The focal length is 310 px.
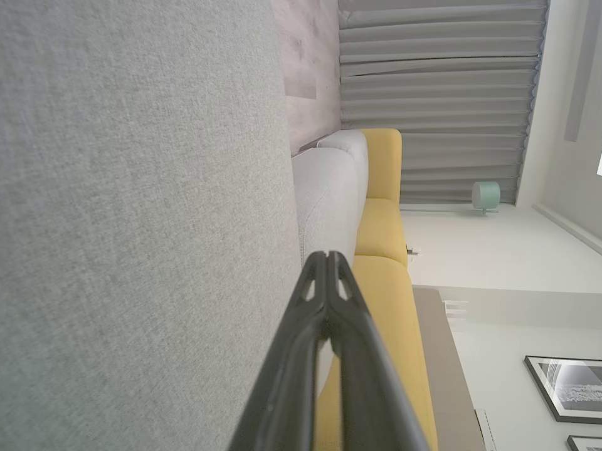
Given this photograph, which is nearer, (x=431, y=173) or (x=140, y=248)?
(x=140, y=248)

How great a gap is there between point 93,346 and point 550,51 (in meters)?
4.038

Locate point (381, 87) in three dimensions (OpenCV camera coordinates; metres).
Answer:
(0.881, -1.510, 3.316)

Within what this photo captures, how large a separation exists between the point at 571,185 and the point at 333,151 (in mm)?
2818

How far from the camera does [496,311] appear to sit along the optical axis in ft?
6.140

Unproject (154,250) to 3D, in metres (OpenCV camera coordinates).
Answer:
(-0.076, 0.013, 0.164)

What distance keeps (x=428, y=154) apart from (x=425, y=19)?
52.78 inches

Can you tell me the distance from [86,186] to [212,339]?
127 millimetres

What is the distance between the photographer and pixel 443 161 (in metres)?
3.416

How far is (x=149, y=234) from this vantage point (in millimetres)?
161

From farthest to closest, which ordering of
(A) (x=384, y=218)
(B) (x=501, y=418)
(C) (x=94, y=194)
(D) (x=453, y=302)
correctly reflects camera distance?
1. (A) (x=384, y=218)
2. (D) (x=453, y=302)
3. (B) (x=501, y=418)
4. (C) (x=94, y=194)

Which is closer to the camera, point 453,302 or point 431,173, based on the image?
point 453,302

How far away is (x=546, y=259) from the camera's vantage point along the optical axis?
7.017ft

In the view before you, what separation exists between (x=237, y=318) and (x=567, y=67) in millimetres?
4005

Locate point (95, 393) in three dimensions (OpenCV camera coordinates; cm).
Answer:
(-8.9, 7.2, 13.2)

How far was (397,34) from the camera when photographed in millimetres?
3106

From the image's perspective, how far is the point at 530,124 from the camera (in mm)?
3034

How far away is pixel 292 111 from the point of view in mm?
1664

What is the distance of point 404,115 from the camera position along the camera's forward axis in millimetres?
3355

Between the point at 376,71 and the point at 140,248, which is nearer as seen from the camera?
the point at 140,248

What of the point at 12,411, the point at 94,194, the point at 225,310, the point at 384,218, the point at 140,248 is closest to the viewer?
the point at 12,411

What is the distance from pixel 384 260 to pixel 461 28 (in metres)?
2.757

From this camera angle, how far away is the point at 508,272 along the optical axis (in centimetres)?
199.3
